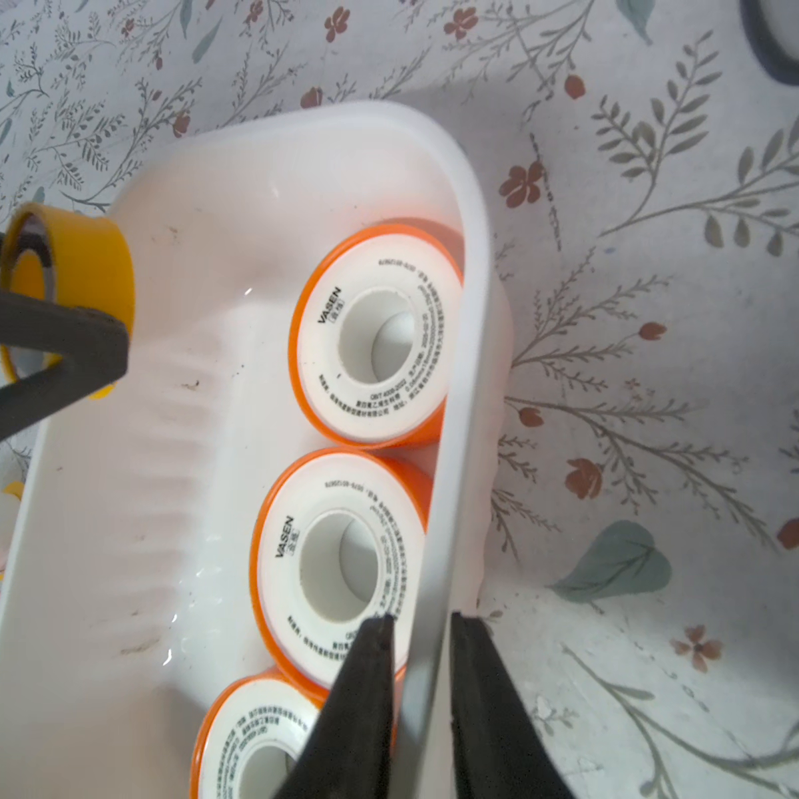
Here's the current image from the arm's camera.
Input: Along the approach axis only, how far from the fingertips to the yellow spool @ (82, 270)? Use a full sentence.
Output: Measured along the approach axis, the fingertips are short of the yellow spool @ (82, 270) by 58 mm.
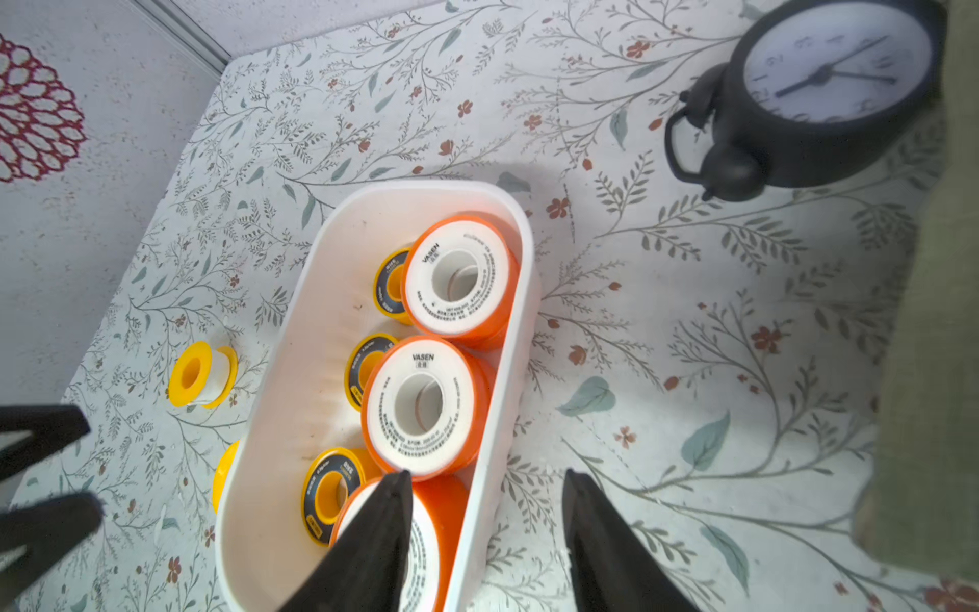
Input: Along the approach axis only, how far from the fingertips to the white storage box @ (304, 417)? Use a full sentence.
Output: Measured along the approach axis, the fingertips are short of the white storage box @ (304, 417) by 118 mm.
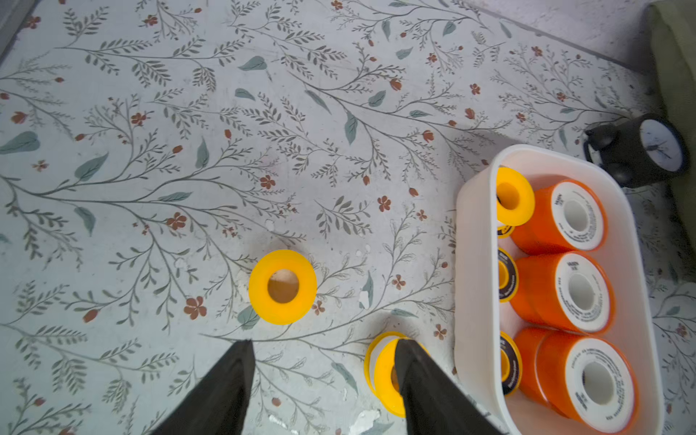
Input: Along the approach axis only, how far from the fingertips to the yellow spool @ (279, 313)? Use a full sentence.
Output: Measured along the approach axis, the fingertips are short of the yellow spool @ (279, 313) by 83 mm.
